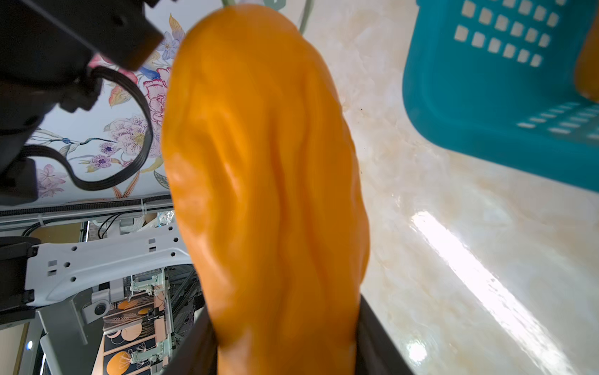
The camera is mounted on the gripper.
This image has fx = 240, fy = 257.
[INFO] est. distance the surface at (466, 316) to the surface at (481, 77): 0.184 metres.
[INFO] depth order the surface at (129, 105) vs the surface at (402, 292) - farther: The surface at (129, 105).
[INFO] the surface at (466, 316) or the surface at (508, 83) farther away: The surface at (466, 316).
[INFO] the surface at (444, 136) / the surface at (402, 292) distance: 0.197 metres.
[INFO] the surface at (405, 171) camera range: 0.246 metres.
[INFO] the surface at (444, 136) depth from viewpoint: 0.116 metres.
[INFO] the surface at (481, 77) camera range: 0.135 metres.
